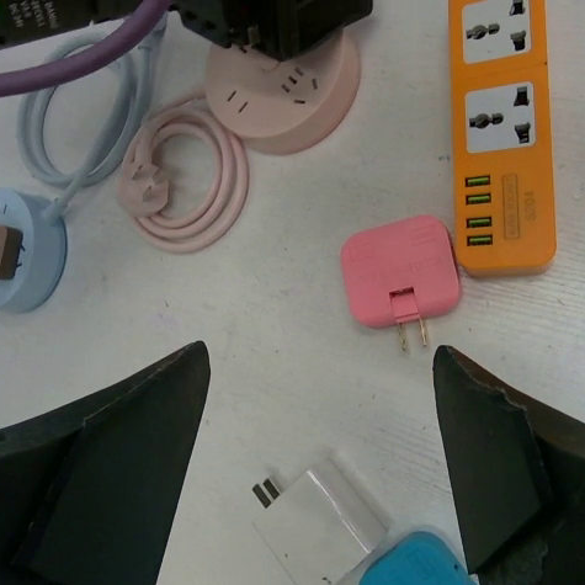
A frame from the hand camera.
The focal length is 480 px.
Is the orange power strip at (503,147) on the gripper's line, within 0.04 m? No
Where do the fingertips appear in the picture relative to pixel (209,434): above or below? Above
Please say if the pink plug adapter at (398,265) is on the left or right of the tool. Right
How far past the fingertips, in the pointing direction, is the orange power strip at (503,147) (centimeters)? 13.6 cm
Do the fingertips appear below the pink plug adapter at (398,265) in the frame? Yes
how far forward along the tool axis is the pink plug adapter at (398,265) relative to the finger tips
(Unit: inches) 4.3 in
